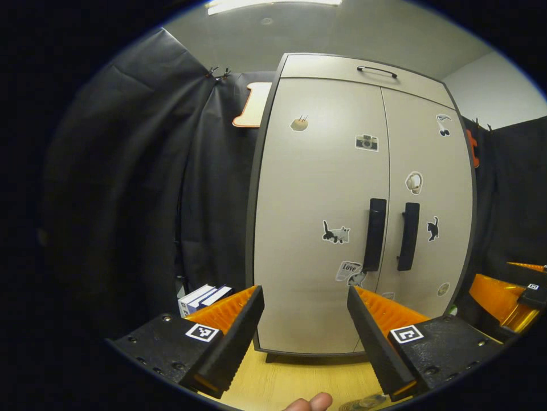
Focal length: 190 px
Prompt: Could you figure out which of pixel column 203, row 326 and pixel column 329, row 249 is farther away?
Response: pixel column 329, row 249

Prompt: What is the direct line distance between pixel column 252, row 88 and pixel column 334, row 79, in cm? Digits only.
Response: 51.3

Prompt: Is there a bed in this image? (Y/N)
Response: N.

